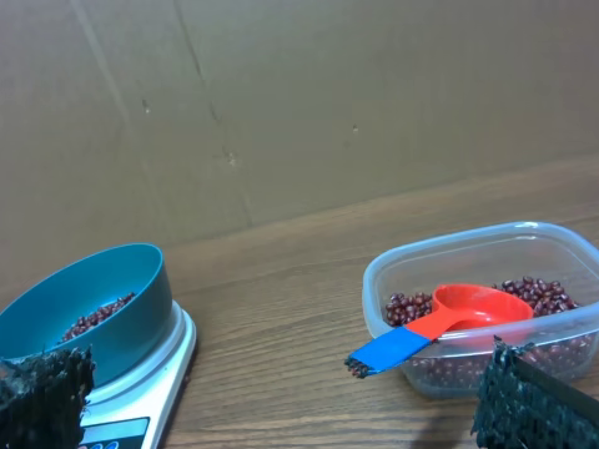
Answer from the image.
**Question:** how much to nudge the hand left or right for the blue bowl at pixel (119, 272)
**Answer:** 192 millimeters left

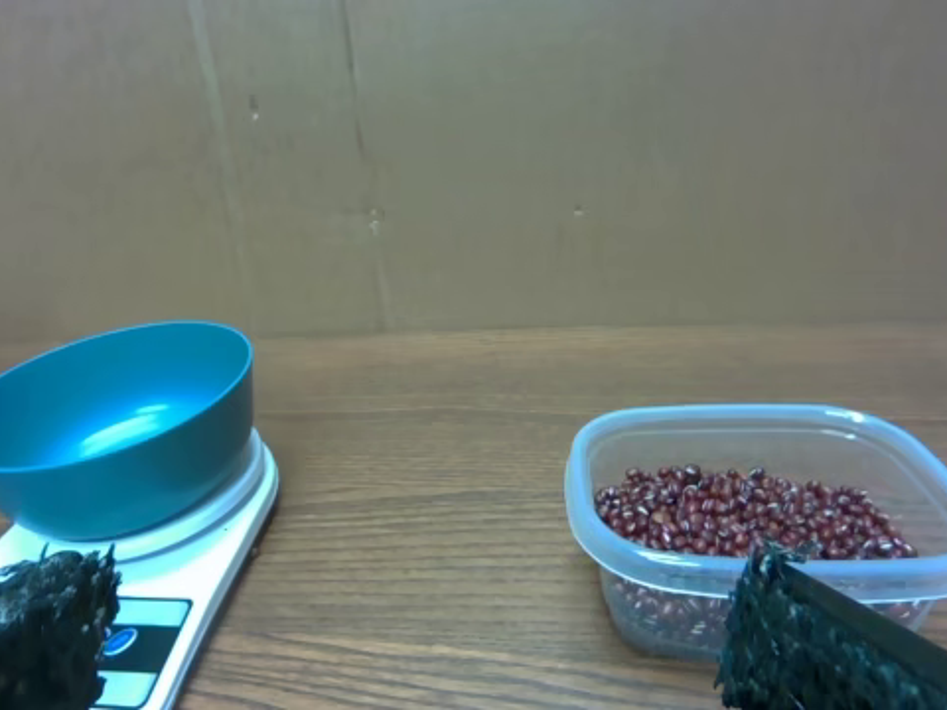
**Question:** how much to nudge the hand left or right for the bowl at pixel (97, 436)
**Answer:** 221 millimeters left

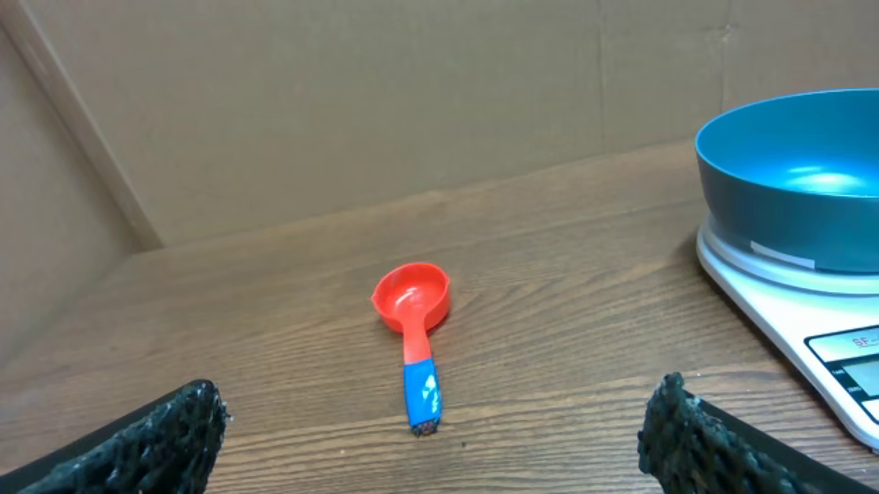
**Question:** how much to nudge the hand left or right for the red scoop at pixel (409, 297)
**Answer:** 27 millimeters left

